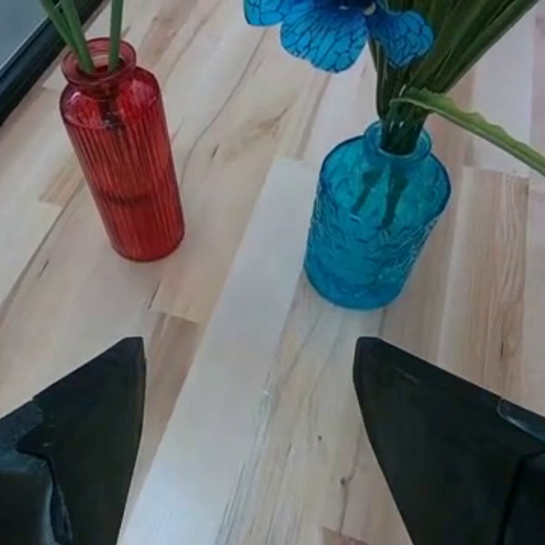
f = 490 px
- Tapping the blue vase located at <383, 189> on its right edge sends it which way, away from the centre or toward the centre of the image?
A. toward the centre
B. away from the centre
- A.
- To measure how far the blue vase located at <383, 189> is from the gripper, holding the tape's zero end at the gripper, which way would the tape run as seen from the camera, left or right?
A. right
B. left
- A.
